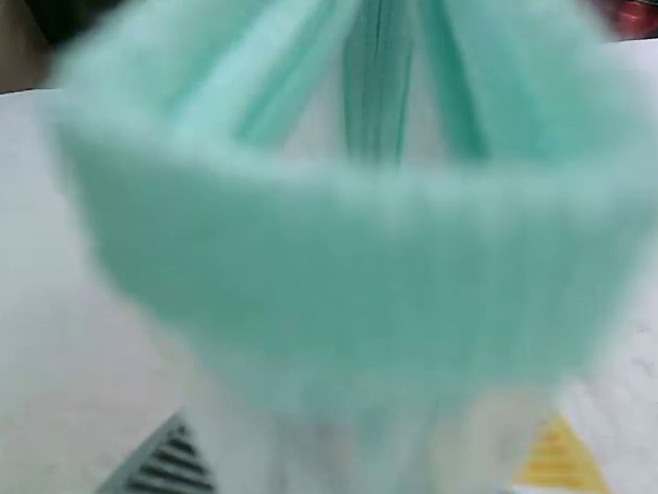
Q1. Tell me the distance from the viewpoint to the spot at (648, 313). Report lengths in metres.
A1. around 0.261 m

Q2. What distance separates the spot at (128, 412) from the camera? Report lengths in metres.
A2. around 0.235 m

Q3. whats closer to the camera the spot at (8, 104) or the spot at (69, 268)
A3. the spot at (69, 268)

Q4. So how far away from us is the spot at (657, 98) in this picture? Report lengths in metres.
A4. around 0.425 m

